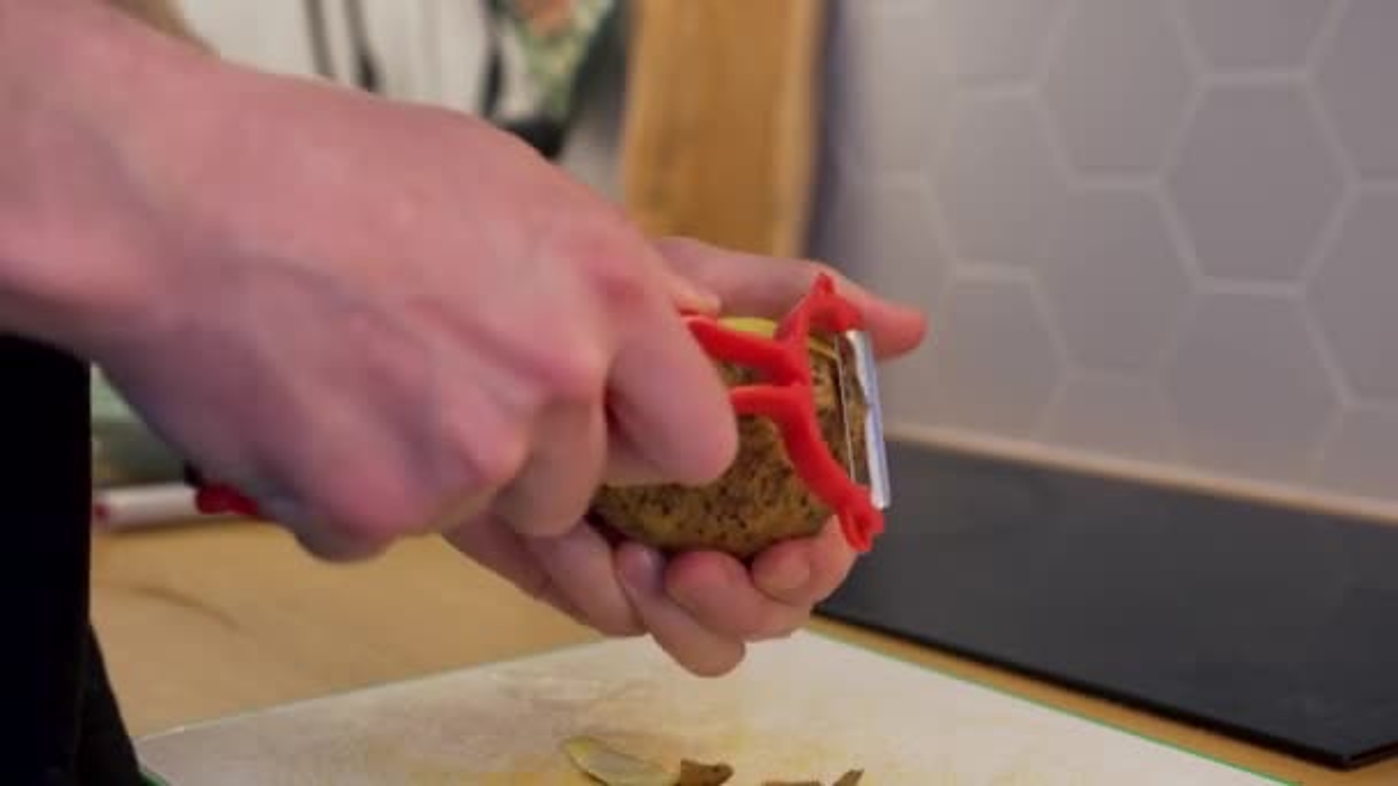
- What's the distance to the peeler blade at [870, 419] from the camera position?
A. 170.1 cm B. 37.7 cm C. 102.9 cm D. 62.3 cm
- D. 62.3 cm
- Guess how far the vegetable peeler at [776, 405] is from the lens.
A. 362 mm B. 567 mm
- B. 567 mm
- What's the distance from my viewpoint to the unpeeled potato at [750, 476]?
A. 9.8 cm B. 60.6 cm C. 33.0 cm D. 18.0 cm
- B. 60.6 cm
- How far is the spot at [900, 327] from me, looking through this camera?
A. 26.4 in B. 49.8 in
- A. 26.4 in
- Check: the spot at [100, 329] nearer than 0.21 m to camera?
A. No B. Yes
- A. No
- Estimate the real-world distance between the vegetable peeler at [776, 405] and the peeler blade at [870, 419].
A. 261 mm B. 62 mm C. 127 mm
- B. 62 mm
